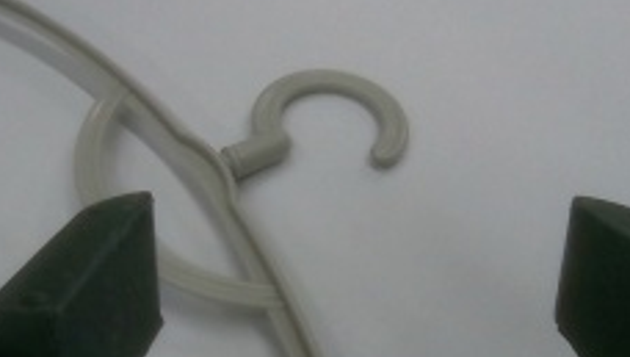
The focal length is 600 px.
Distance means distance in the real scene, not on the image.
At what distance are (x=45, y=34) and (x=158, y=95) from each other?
0.063 meters

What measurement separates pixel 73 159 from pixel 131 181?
0.086 feet

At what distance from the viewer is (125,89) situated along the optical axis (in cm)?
24.9

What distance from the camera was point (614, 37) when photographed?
309 mm

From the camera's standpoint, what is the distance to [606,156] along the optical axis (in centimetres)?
25.5

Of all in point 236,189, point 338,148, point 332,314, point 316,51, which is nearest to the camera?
point 332,314

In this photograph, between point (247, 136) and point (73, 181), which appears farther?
point (247, 136)

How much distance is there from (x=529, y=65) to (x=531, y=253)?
0.357 ft

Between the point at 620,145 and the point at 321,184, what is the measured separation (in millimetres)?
132

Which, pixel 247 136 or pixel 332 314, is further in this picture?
pixel 247 136

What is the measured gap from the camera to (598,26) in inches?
12.35

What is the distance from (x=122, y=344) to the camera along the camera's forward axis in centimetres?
8.2

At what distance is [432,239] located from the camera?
0.727 feet

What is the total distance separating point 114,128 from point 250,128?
0.180 ft

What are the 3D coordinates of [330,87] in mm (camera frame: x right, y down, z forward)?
(6, -40, 266)

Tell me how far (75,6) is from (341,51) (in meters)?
0.132

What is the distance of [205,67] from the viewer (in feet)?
0.894

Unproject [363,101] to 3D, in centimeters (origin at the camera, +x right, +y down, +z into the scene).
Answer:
(2.1, -3.4, 26.3)

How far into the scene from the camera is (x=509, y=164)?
24.8 cm

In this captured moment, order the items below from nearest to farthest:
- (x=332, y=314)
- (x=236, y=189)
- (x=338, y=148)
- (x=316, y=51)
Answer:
(x=332, y=314) < (x=236, y=189) < (x=338, y=148) < (x=316, y=51)

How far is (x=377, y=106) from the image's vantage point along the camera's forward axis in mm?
258

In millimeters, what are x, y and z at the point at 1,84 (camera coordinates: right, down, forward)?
(-136, -41, 256)

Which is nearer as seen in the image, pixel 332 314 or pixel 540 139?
pixel 332 314
